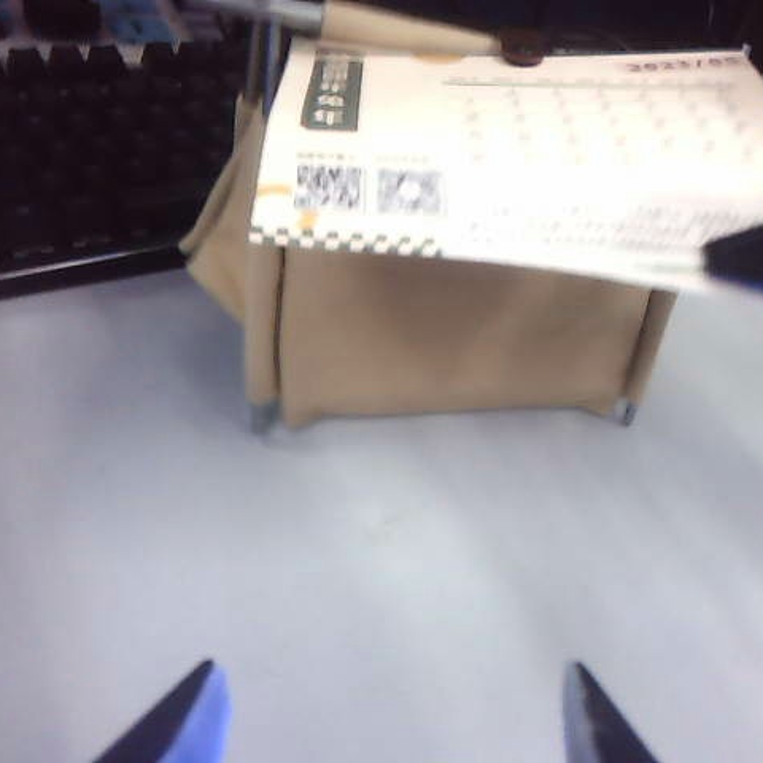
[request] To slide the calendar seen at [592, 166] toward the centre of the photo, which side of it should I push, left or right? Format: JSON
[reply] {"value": "right"}
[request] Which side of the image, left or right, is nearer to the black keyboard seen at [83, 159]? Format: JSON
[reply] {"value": "left"}
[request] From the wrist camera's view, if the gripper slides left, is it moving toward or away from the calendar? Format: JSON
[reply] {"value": "away from"}
